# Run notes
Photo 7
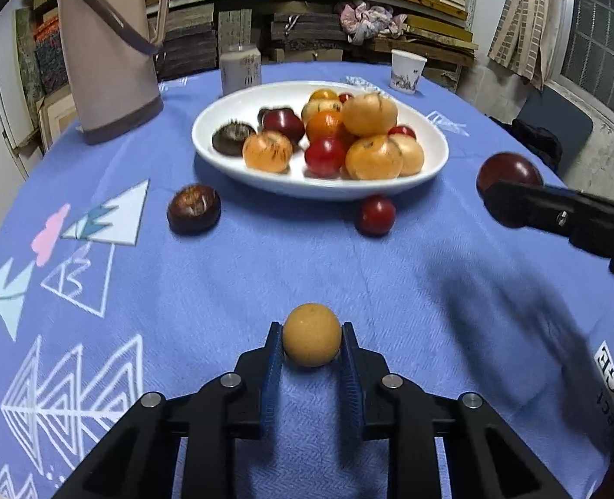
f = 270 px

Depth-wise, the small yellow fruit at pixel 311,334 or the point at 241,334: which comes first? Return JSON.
{"value": "small yellow fruit at pixel 311,334"}
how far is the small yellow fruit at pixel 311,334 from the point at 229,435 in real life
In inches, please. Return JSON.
{"value_in": 2.2}
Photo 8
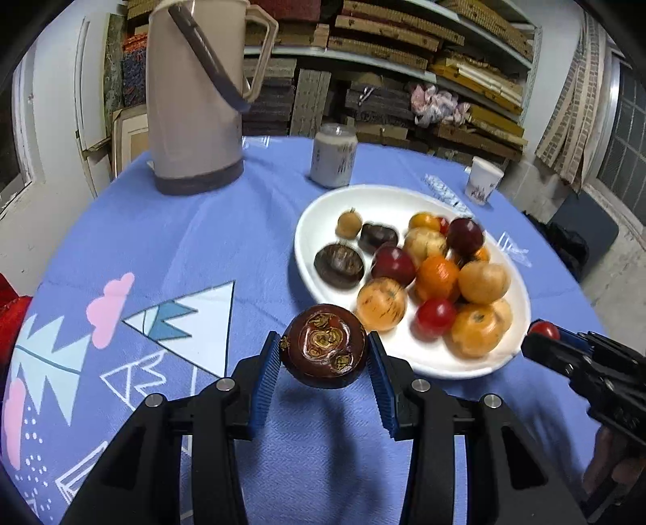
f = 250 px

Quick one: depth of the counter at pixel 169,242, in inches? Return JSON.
{"value_in": 9.4}
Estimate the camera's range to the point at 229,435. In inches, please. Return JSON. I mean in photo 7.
{"value_in": 2.3}
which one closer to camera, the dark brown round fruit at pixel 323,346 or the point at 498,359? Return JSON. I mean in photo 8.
{"value": "dark brown round fruit at pixel 323,346"}
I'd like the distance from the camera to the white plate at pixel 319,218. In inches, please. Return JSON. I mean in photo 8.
{"value_in": 9.9}
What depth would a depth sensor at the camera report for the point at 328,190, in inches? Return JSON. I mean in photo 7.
{"value_in": 6.6}
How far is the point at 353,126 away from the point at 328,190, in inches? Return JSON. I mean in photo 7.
{"value_in": 2.6}
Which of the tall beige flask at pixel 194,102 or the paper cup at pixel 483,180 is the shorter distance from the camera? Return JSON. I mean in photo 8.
{"value": "tall beige flask"}
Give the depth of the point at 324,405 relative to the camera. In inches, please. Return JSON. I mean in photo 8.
{"value_in": 6.0}
